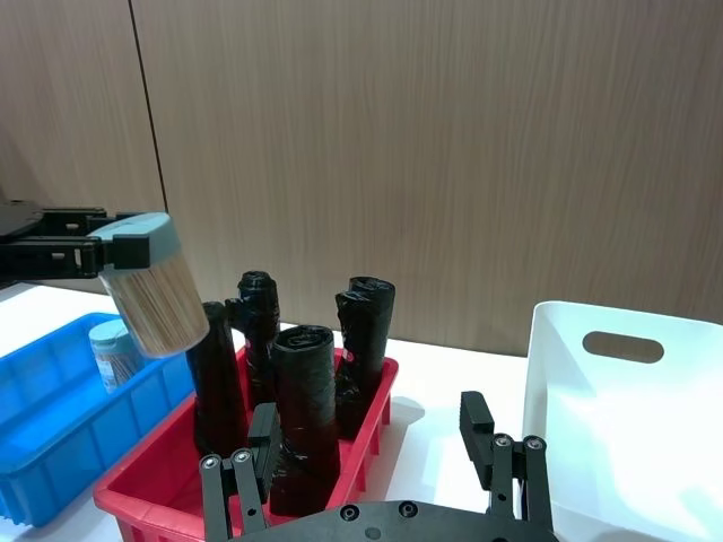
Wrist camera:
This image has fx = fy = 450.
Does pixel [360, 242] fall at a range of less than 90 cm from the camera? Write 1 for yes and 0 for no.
1

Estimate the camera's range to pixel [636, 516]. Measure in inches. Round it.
~15 in

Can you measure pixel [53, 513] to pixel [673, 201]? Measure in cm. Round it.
~68 cm

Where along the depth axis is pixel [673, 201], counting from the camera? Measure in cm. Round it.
~49 cm

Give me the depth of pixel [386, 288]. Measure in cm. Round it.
~43 cm

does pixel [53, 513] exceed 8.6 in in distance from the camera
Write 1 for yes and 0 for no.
1

